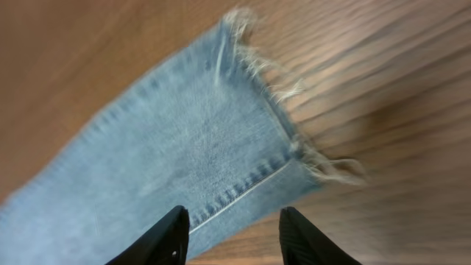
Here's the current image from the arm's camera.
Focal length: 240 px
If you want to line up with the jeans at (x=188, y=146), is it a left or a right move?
It's left for the jeans at (x=188, y=146).

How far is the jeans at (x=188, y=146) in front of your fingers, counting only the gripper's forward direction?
Still 0.094 m.

